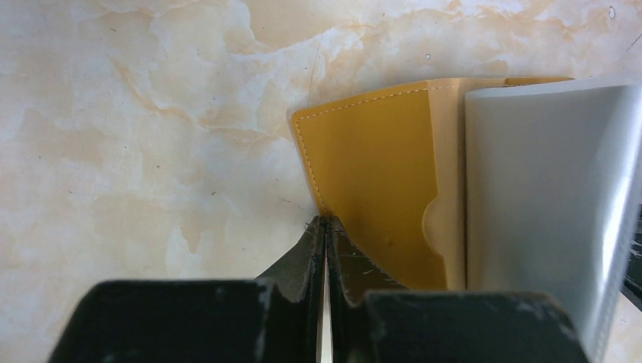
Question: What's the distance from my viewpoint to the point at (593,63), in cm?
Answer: I'd say 16.6 cm.

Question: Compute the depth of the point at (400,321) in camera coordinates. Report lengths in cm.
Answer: Around 3.1 cm.

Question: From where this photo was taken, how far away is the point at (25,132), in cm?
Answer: Its depth is about 12.4 cm.

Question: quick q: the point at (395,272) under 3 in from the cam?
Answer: No

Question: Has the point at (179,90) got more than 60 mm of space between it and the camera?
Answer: Yes

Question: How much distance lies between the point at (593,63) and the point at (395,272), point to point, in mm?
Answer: Somewhere around 148 mm.

